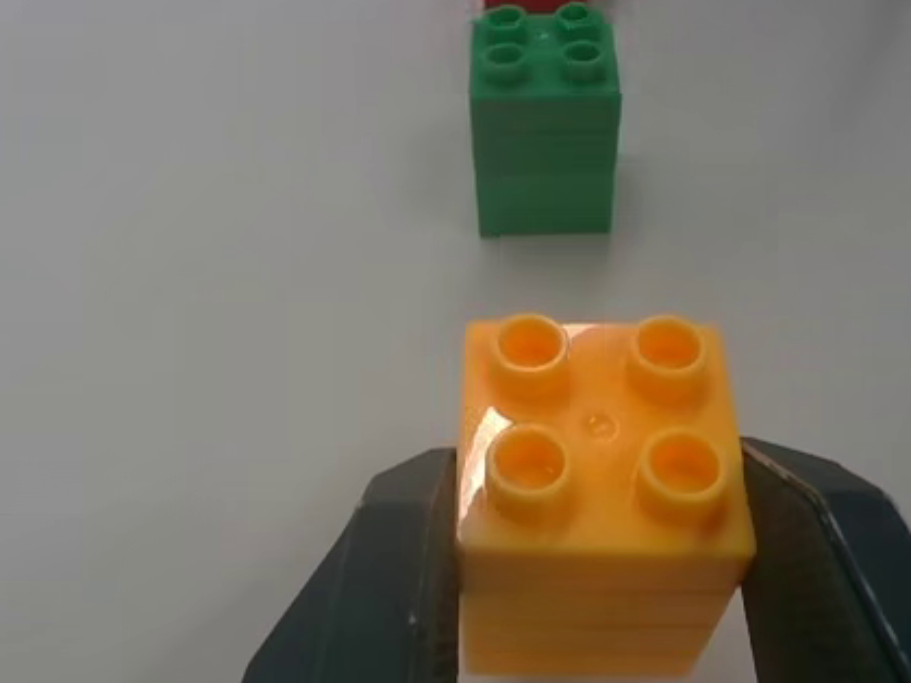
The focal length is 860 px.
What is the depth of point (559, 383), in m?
0.096
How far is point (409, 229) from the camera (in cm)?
19.4
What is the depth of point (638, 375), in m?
0.096
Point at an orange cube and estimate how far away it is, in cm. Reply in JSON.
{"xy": [603, 520], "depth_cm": 8.8}
